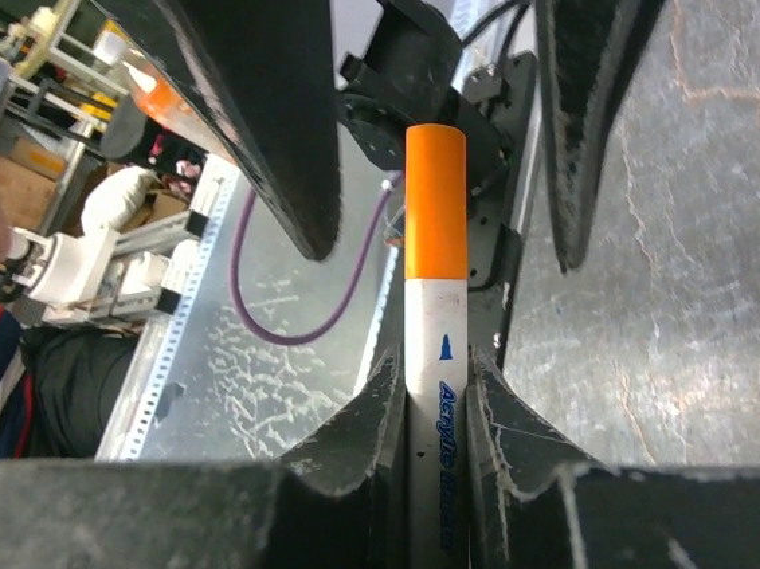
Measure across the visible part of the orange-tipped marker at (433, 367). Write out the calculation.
Physical size ≈ 1.2 cm
Edges: (406, 367), (466, 367)
Size in the image = 466 - 406 = 60 px
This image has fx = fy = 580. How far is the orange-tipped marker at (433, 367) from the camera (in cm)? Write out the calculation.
Distance from the camera = focal length · physical size / size in the image = 580 · 1.2 / 60 = 11.6 cm
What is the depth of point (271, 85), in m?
0.12
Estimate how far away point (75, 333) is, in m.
0.89
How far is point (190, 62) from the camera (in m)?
0.10
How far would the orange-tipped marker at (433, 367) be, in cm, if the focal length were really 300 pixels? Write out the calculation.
Distance from the camera = focal length · physical size / size in the image = 300 · 1.2 / 60 = 6.0 cm
